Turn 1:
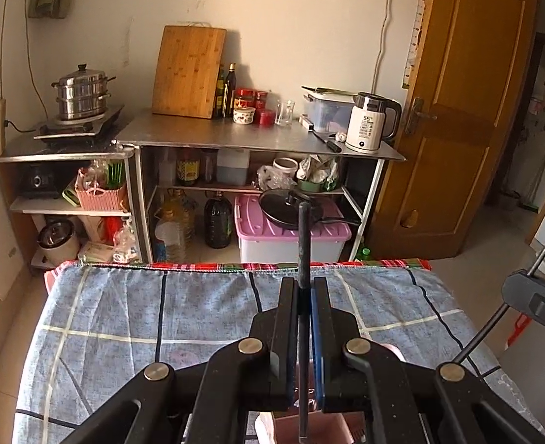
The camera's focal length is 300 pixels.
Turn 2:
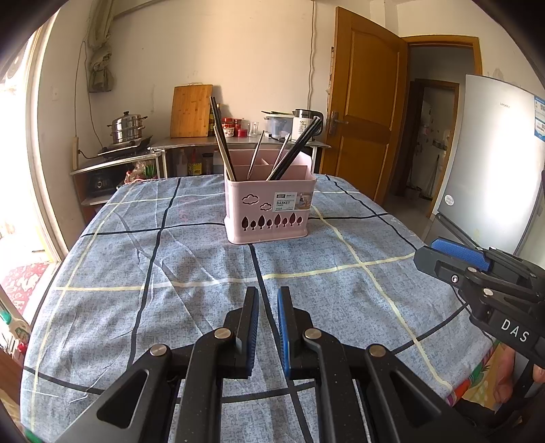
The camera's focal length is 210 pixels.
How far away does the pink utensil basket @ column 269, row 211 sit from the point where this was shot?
0.34 meters
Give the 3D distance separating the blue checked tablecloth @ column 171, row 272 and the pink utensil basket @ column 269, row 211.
0.18 meters
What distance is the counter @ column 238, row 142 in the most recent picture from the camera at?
1.23 meters
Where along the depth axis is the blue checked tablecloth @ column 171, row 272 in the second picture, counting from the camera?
0.27 meters
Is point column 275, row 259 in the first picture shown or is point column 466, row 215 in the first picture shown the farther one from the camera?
point column 466, row 215 in the first picture shown
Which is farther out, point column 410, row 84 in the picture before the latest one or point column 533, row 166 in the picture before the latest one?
point column 533, row 166 in the picture before the latest one
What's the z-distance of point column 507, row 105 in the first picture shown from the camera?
1.23 meters
